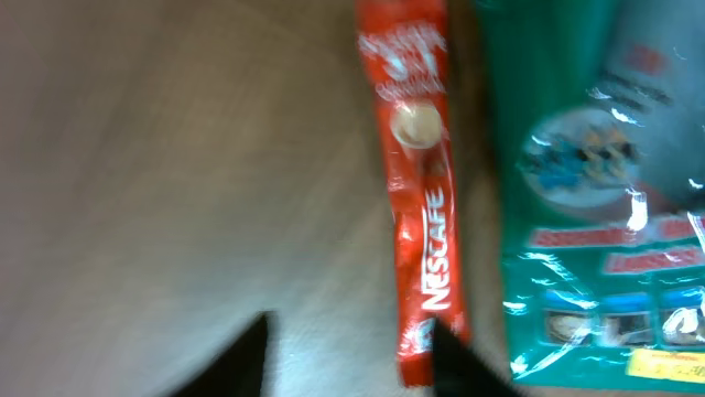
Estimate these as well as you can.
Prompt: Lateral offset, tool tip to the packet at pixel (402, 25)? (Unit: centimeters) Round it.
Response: Something like 2 centimeters to the right.

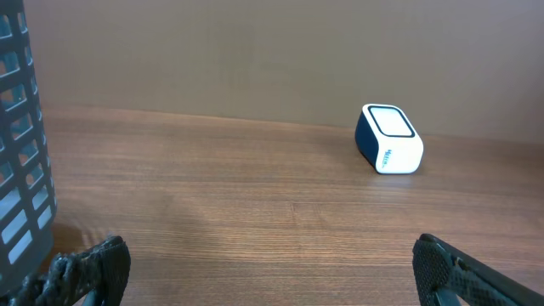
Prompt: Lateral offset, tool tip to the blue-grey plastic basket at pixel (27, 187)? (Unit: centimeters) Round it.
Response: Something like 20 centimeters to the left.

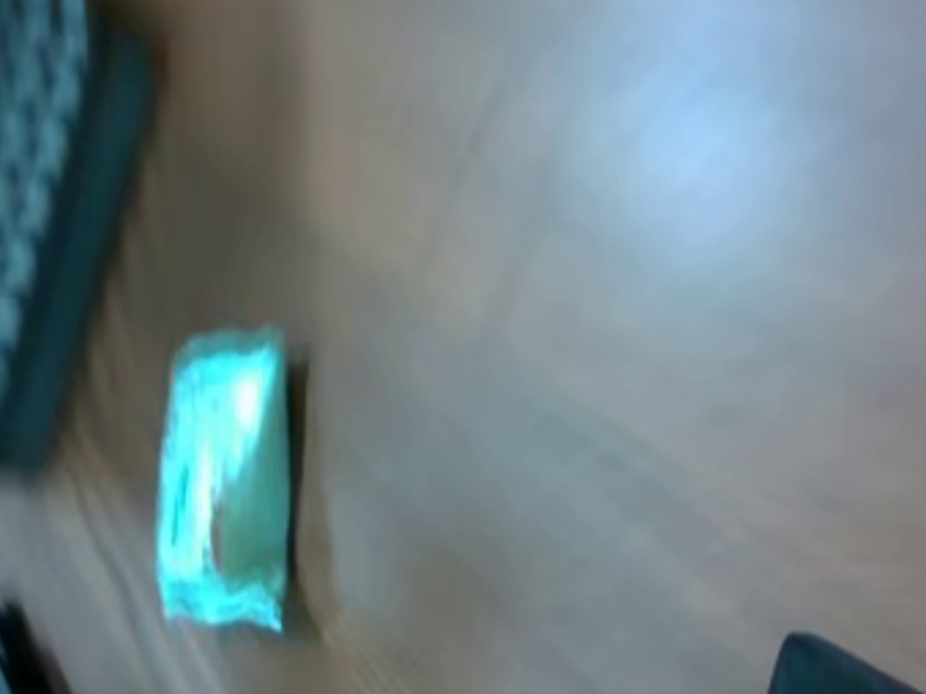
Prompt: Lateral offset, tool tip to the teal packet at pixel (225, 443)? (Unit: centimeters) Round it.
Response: Something like 5 centimeters to the left.

